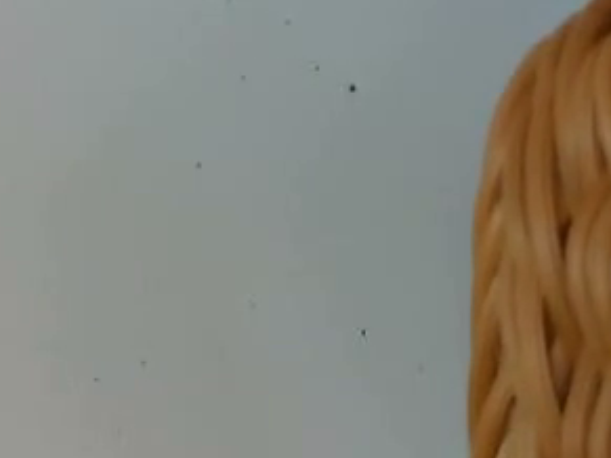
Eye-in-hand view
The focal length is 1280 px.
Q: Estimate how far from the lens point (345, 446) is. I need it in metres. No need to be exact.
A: Around 0.34 metres
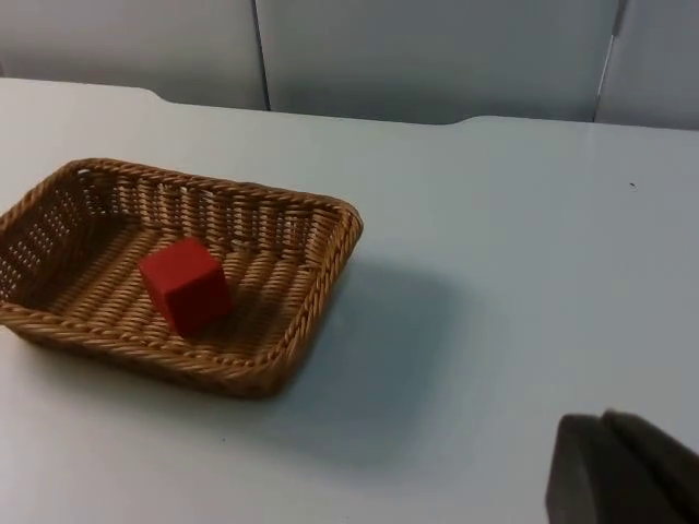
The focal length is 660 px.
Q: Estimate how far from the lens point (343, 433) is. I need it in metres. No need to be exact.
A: Around 0.46 metres
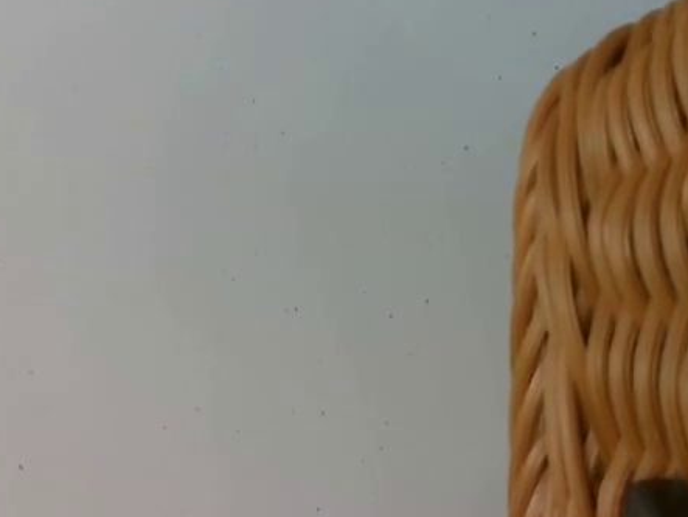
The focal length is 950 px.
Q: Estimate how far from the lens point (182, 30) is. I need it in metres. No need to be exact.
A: Around 0.28 metres
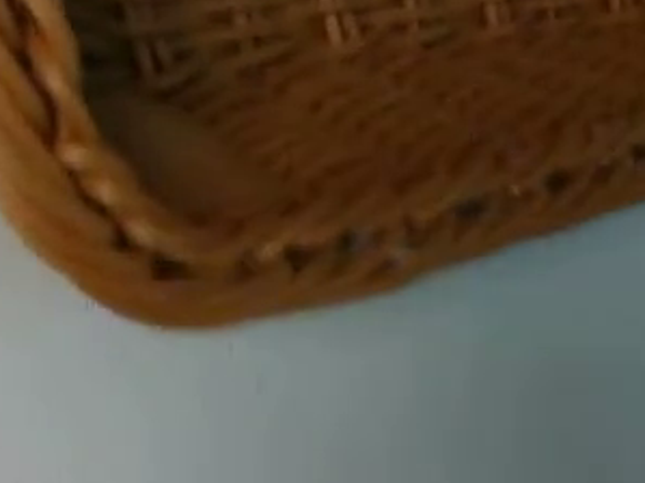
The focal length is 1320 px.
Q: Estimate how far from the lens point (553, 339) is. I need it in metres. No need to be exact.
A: Around 0.31 metres
